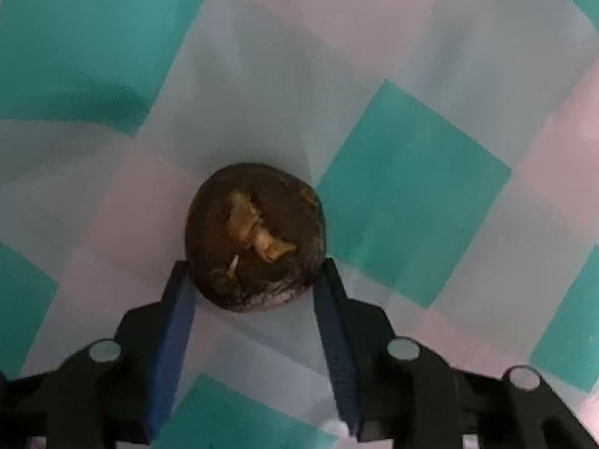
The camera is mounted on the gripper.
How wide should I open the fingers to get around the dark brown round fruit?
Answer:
3.7cm.
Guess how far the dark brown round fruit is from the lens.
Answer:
10.3cm.
